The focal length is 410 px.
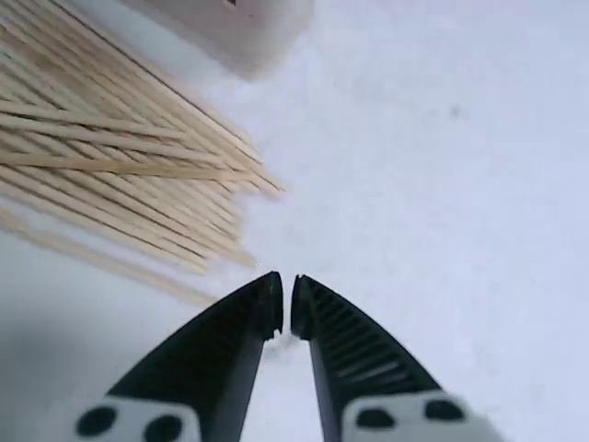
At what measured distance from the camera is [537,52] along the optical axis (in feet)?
0.950

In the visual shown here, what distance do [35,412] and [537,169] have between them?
1.067 feet

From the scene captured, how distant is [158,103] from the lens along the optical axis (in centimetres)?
23.1

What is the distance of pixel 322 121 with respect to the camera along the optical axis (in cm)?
25.4

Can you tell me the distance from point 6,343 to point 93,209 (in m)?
0.077

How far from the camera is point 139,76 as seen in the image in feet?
0.758

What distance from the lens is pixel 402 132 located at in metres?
0.264

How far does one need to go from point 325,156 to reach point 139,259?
0.121 m

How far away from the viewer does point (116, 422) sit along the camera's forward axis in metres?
0.074

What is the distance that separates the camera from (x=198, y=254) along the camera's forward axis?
231 millimetres

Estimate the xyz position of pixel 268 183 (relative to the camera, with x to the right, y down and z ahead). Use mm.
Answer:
(-21, -22, 243)

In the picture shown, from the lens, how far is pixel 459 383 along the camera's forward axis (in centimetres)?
25.7

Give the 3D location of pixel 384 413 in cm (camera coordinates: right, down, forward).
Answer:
(1.5, 3.6, 7.7)

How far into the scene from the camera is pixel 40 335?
0.208 meters

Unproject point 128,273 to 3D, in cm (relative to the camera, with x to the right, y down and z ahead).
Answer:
(-9.3, 2.8, 22.1)

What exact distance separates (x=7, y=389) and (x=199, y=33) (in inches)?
8.12

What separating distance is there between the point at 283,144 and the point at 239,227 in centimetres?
5.7

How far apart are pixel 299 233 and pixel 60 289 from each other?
0.423 ft
